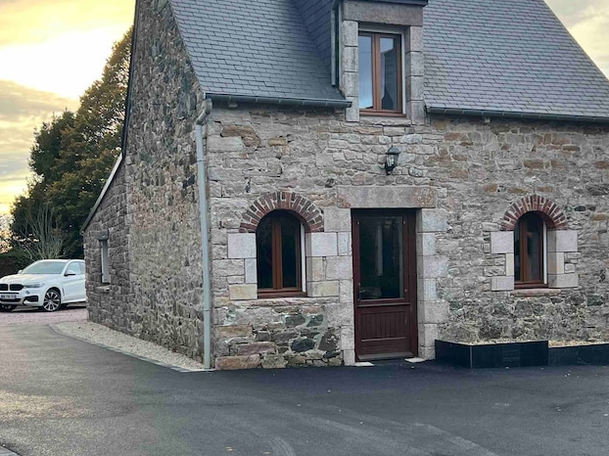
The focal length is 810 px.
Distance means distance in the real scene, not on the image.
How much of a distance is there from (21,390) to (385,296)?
5.66 m

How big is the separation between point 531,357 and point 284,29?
21.6 ft

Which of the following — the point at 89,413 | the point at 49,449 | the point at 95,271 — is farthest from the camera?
the point at 95,271

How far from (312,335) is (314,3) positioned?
5.41m

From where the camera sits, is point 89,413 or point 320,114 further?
point 320,114

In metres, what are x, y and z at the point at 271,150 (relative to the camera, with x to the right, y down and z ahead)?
(-0.47, -1.12, 11.96)

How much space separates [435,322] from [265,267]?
9.34ft

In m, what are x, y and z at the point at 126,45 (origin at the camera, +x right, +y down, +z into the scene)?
(-7.76, -7.96, 36.85)

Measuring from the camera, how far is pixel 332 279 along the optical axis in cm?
1218

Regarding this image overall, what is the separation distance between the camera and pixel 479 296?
13.0 m

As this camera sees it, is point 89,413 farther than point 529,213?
No

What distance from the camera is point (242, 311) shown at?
11760 millimetres

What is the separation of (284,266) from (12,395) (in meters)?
4.31

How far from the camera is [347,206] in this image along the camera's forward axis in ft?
40.3

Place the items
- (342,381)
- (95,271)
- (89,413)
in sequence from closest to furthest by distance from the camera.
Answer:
1. (89,413)
2. (342,381)
3. (95,271)

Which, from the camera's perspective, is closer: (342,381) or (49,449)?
(49,449)

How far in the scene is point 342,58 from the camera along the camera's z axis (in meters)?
12.5

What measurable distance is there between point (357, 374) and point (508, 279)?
3467 mm

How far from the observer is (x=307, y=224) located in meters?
12.1

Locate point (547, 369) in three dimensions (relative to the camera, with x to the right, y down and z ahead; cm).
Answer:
(350, 203, 1141)

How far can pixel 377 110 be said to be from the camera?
12.7 metres

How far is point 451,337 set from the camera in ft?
42.0

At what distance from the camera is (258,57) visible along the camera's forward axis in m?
12.8
